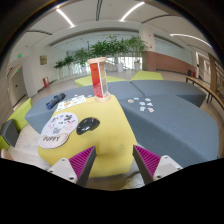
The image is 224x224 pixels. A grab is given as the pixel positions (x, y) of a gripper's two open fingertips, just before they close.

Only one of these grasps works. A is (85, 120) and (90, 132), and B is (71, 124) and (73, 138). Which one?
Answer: A

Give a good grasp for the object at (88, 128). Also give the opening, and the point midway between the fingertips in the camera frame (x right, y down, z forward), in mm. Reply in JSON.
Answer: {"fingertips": [[75, 125], [85, 137]], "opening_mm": 88, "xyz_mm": [-126, 75, 318]}

